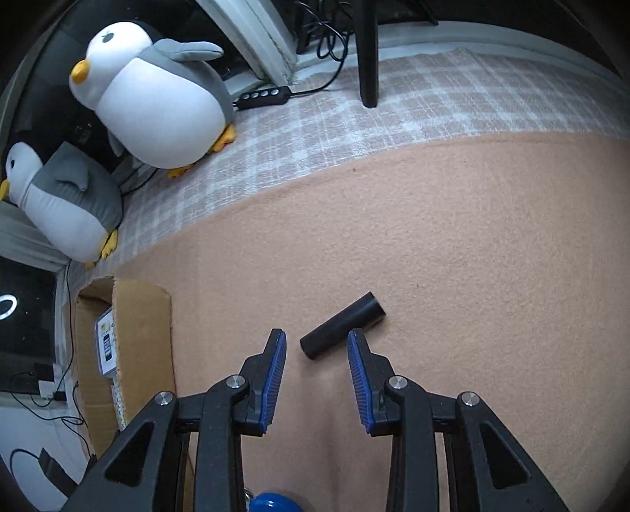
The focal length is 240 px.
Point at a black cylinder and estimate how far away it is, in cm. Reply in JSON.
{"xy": [343, 325], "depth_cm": 13.7}
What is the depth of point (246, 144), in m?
0.216
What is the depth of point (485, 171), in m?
0.135
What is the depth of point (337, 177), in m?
0.172
